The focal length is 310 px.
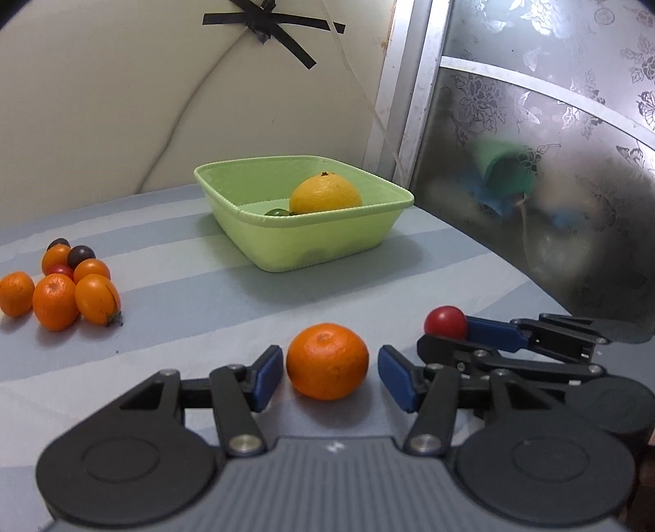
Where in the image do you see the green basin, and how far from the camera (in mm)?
[311, 242], 220 mm

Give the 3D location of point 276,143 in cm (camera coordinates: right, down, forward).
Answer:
(-9.6, -22.5, 45.5)

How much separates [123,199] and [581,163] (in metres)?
0.642

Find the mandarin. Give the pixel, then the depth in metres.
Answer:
(328, 360), 0.133 metres

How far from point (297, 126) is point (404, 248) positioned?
30.6cm

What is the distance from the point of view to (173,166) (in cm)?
37.7

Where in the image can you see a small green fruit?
(277, 212)

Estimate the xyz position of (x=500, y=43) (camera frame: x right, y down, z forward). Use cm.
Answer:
(26.5, -38.1, 32.0)

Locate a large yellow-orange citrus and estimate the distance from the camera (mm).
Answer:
(326, 192), 243 mm

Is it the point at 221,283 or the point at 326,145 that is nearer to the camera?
the point at 221,283

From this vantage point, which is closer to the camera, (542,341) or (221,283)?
(542,341)

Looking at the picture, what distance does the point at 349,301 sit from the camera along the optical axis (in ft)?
0.712

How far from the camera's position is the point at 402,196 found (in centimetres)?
28.2

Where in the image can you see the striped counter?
(172,311)

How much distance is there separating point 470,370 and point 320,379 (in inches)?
2.99

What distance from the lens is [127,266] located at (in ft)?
0.683

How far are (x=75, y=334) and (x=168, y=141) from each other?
1.046 feet

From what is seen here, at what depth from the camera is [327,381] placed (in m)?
0.133

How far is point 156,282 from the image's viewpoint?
7.82 inches

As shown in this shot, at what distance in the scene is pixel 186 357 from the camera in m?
0.153

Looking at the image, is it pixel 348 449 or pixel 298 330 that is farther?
pixel 298 330

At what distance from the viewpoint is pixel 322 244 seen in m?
0.230
